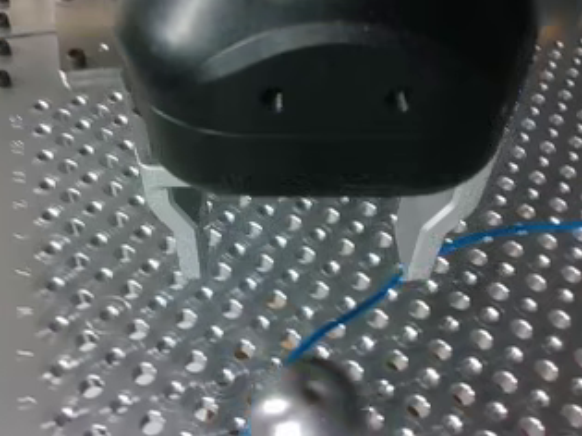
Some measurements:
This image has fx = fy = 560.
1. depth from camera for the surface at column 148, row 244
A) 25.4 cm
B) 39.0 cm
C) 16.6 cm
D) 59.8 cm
A
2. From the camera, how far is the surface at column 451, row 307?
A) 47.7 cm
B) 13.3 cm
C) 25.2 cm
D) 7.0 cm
C
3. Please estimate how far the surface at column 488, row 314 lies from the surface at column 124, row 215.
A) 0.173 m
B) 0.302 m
A
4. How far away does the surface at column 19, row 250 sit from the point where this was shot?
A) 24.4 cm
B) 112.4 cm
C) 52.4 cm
A
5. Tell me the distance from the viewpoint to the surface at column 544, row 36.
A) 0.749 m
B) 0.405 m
B
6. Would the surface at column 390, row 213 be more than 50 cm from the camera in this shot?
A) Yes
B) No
B
